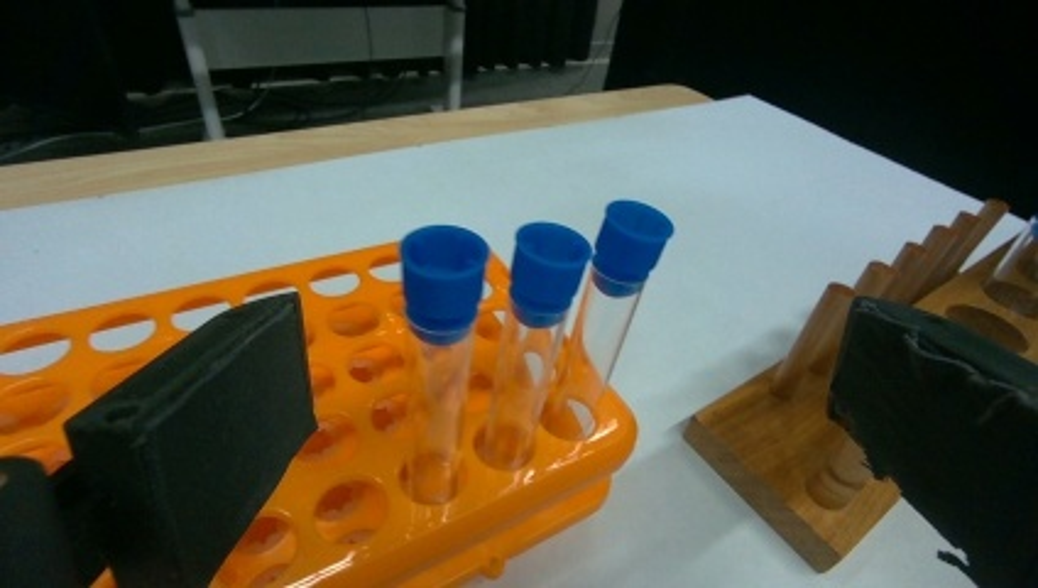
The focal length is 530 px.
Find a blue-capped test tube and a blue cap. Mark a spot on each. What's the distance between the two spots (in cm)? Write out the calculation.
Blue-capped test tube: at (552, 251), depth: about 11.2 cm
Blue cap: at (444, 251), depth: about 10.0 cm
Difference in the image plane: about 2.1 cm
Depth difference = 11.2 - 10.0 = 1.2 cm
Distance = sqrt(difference in the image plane^2 + depth difference^2) = sqrt(2.1^2 + 1.2^2) = 2.4 cm
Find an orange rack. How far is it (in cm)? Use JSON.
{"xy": [341, 532], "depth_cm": 13.2}
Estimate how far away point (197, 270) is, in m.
0.27
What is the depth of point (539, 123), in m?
0.51
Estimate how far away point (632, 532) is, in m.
0.19
